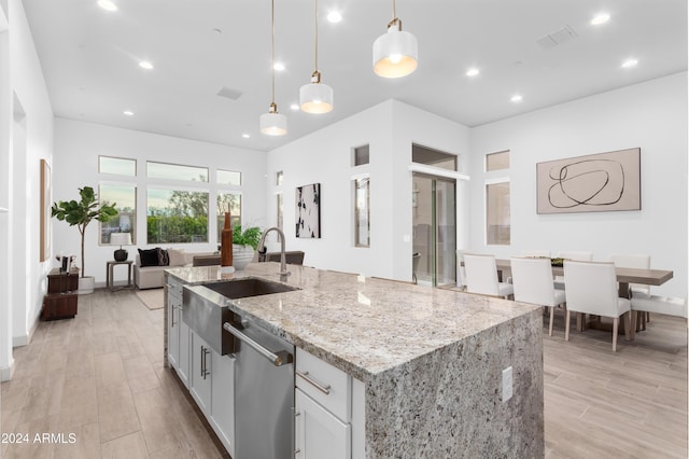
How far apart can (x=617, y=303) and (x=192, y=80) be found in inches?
235

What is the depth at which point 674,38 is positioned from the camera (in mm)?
3699

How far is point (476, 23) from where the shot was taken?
11.4 ft

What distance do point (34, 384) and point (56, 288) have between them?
2618 mm

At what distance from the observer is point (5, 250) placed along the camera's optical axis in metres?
2.59

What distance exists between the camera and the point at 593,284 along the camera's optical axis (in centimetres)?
332

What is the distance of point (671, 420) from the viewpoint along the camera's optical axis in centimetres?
210

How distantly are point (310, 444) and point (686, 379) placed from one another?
333 centimetres

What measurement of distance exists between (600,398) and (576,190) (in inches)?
159

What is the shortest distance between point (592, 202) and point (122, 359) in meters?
6.67

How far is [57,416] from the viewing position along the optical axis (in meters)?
2.15

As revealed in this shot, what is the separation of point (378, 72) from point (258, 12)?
2.03 meters

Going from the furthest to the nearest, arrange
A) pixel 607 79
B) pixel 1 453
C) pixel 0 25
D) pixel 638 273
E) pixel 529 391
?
pixel 607 79, pixel 638 273, pixel 0 25, pixel 1 453, pixel 529 391

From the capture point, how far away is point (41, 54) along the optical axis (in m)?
4.12

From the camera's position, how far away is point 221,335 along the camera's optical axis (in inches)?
62.9

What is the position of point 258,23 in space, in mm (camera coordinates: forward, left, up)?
(3473, 914, 2202)

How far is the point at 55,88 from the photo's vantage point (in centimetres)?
512

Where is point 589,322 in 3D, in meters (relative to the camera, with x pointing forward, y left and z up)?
(4.07, -3.07, -1.17)

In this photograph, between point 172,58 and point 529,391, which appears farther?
point 172,58

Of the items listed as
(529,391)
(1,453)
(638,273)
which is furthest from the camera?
(638,273)

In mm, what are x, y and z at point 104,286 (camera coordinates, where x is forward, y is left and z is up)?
(6930, 5105, -1205)

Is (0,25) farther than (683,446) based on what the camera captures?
Yes

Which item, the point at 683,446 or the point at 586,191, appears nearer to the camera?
the point at 683,446
